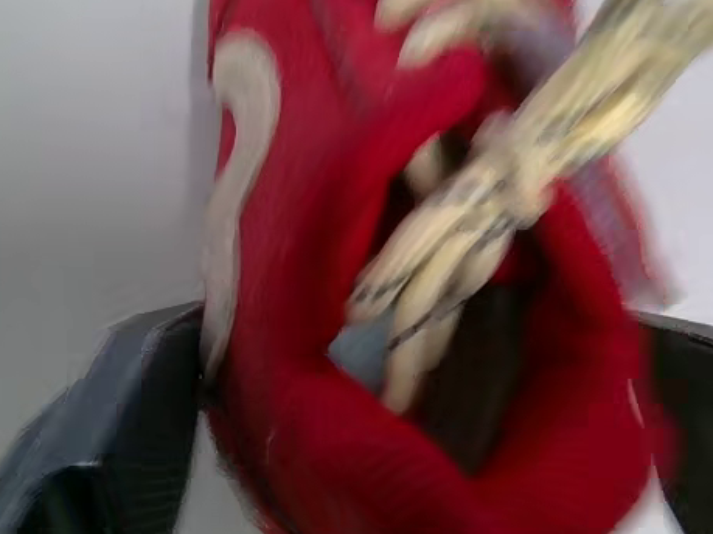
the spot at pixel (457, 239) observed depth: 74 mm.
the spot at pixel (486, 528) distance from viewpoint: 62 mm.
the spot at pixel (459, 500) depth from viewpoint: 63 mm.
distance between the spot at pixel (233, 289) and the spot at pixel (457, 239): 31 mm.
est. distance the spot at pixel (486, 528) to the spot at pixel (459, 500): 4 mm.
closer to camera (the spot at pixel (67, 502) vs the spot at pixel (292, 117)): The spot at pixel (67, 502).
the spot at pixel (353, 306) depth: 75 mm.
